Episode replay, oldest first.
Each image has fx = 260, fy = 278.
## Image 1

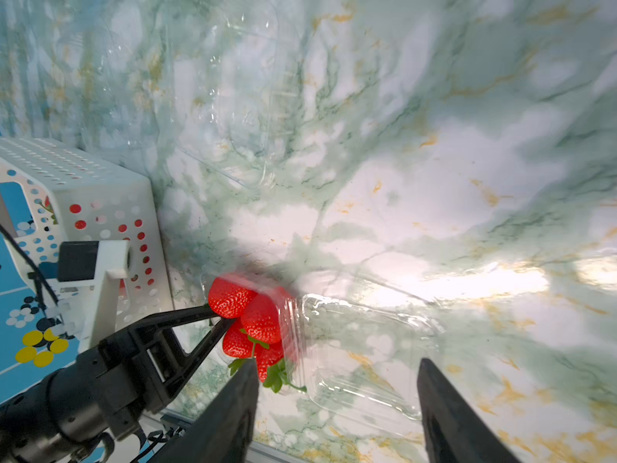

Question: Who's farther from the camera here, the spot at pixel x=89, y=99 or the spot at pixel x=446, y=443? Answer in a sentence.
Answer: The spot at pixel x=89, y=99 is the more distant one.

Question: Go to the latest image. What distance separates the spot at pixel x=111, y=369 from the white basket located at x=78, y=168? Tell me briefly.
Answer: About 0.194 m apart.

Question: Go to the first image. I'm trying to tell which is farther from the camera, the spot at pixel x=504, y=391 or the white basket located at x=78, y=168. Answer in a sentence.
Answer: My answer is the white basket located at x=78, y=168.

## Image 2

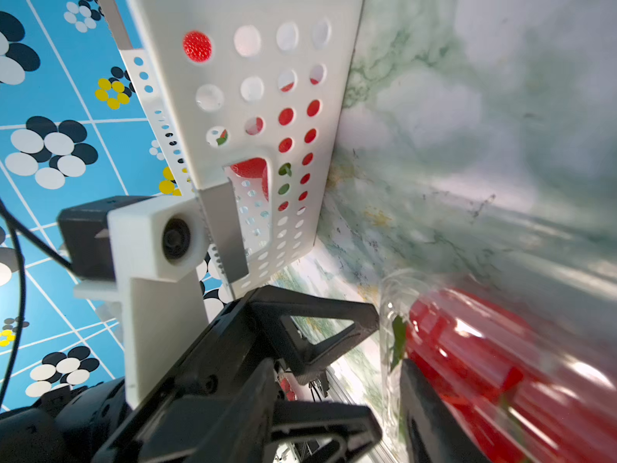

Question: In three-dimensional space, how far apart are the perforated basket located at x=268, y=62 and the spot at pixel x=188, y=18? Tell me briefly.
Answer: approx 0.028 m

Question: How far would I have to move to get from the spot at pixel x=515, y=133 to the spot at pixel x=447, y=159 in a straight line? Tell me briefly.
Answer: Looks like 0.023 m.

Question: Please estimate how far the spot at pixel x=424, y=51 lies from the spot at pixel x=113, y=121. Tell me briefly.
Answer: Just about 0.594 m.

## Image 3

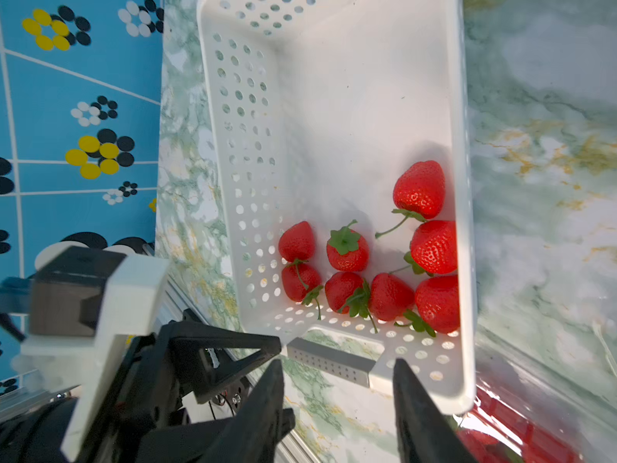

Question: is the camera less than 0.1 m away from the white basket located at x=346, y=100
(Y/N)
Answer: N.

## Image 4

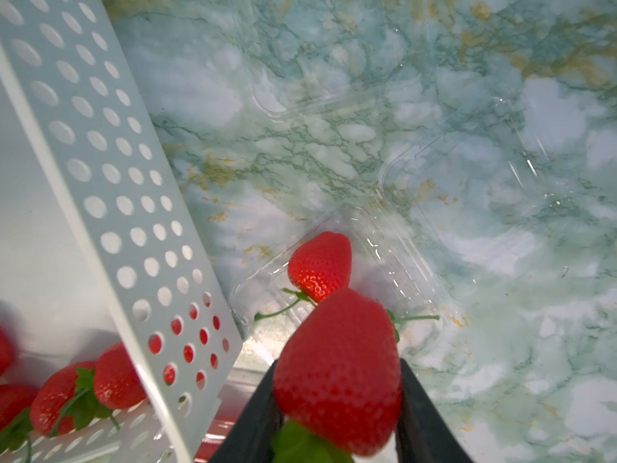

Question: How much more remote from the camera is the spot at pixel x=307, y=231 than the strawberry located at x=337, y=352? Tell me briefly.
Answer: Roughly 0.107 m farther from the camera.

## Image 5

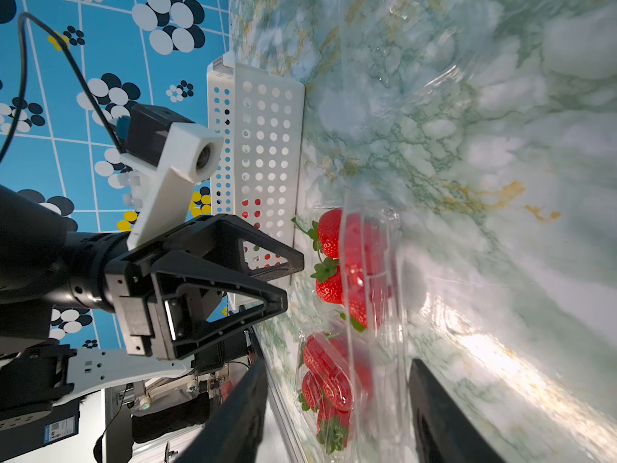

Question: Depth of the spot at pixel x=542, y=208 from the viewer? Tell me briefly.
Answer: 0.107 m from the camera.

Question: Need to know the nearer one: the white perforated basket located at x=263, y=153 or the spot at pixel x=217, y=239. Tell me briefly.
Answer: Closer: the spot at pixel x=217, y=239

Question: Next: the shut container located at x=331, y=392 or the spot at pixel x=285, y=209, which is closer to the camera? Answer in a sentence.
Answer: The shut container located at x=331, y=392 is closer to the camera.

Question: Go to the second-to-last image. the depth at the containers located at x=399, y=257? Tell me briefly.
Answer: Roughly 0.177 m from the viewpoint.

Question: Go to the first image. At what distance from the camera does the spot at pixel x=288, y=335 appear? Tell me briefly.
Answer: Roughly 0.218 m from the viewpoint.

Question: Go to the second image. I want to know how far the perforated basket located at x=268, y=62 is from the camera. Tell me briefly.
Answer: Roughly 0.094 m from the viewpoint.

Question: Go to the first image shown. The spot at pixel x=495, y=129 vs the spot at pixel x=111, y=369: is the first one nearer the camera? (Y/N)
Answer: Y.

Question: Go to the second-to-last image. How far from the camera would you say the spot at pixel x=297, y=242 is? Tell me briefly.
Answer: Depth: 0.181 m.

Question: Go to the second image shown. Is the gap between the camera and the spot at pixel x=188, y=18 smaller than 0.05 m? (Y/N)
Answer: N.

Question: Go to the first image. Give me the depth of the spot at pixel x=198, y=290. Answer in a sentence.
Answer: It's roughly 0.295 m from the lens.

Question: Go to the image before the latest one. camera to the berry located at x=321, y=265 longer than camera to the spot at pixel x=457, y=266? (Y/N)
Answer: N.

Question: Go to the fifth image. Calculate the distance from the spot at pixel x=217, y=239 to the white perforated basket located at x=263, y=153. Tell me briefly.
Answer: Around 0.110 m.

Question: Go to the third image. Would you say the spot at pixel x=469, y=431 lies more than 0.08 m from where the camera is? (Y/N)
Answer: Y.

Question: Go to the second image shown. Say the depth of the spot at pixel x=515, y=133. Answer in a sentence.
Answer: The depth is 0.070 m.

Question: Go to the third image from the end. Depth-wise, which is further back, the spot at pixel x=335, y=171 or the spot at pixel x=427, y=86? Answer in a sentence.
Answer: The spot at pixel x=335, y=171, it's more distant.

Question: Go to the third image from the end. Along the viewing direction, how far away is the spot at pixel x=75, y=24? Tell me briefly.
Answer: Close to 0.426 m.

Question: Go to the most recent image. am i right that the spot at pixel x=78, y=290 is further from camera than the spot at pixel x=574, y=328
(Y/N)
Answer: Y.

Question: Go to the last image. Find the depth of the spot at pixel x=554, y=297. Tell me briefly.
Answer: Roughly 0.106 m.

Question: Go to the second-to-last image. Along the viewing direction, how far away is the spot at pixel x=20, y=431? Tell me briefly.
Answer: 0.185 m or so.

